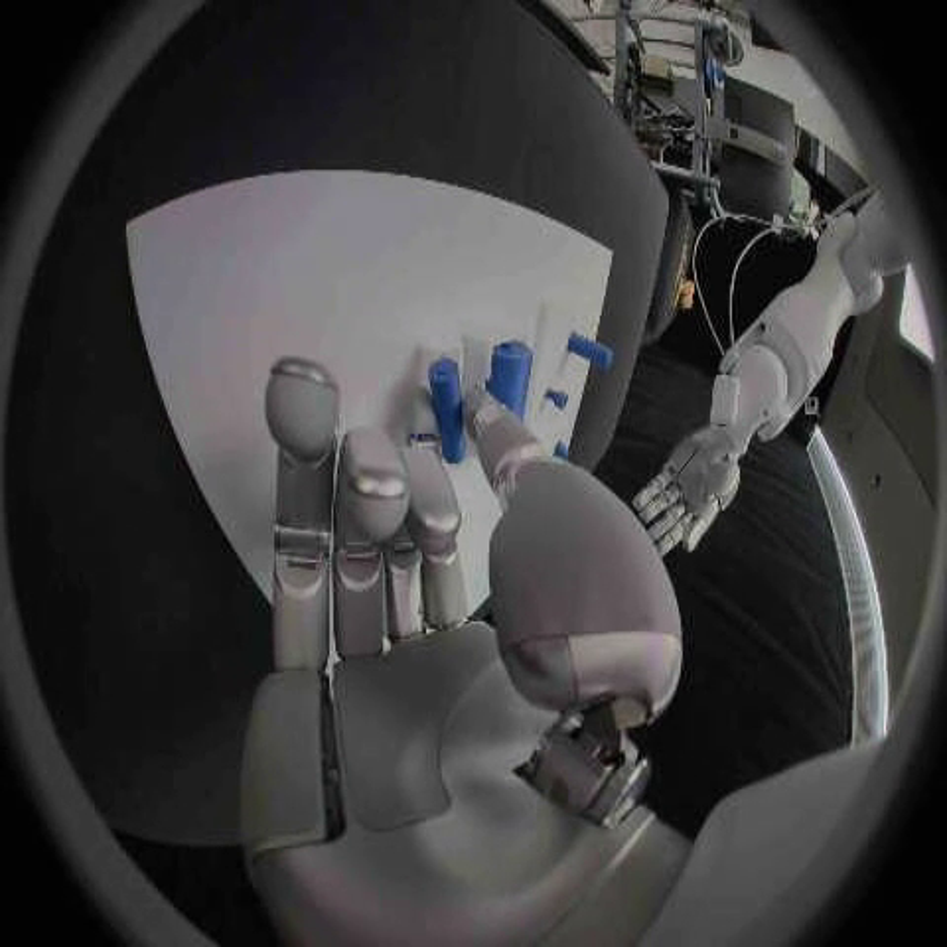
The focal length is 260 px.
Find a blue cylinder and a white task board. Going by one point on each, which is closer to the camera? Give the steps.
Blue cylinder: at (511, 364), depth ≈ 14.9 cm
White task board: at (360, 275), depth ≈ 9.8 cm
Compare the depths: 9.8 < 14.9
Closer: white task board
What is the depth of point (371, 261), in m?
0.10
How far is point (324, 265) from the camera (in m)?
0.09
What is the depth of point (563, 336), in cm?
24.0
